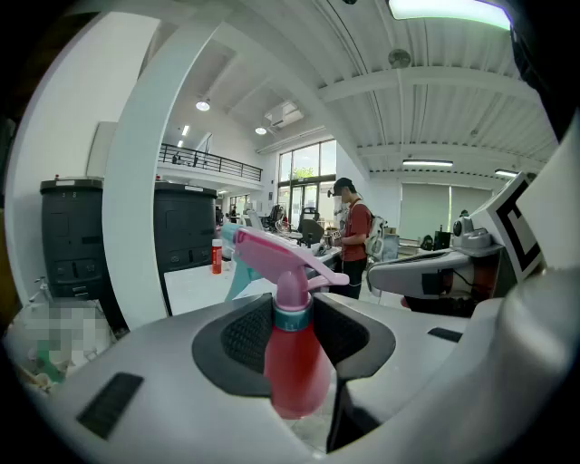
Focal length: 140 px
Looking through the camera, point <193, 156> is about 478.4 centimeters away.
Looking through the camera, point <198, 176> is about 489.0 centimeters away.
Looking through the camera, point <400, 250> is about 404.6 centimeters away.
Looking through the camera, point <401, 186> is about 379.6 centimeters away.
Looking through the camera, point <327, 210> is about 569.9 centimeters away.
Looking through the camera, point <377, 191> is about 433.0 centimeters away.
